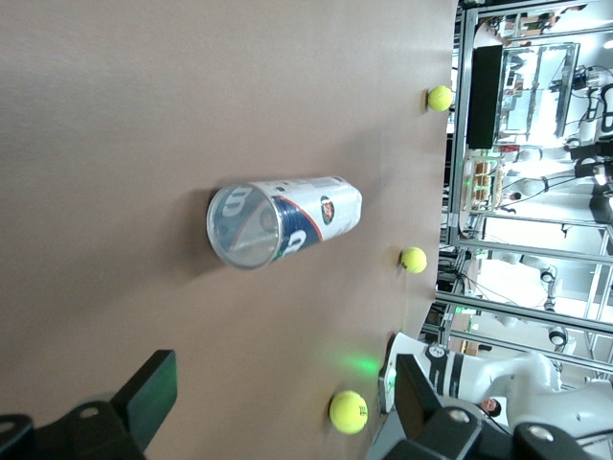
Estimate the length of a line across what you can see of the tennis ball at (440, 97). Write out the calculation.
True size: about 6.6 cm
Edges: (440, 85), (440, 110)
Size in the image = 110 - 85 = 25 px
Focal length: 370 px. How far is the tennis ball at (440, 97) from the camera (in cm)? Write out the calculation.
Distance = focal length * true size / size in the image = 370 * 6.6 / 25 = 97.7 cm
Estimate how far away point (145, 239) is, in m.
0.272
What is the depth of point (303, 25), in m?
0.428
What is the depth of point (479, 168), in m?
2.233
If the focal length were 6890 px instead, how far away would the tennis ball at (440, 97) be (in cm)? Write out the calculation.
Distance = focal length * true size / size in the image = 6890 * 6.6 / 25 = 1819.0 cm
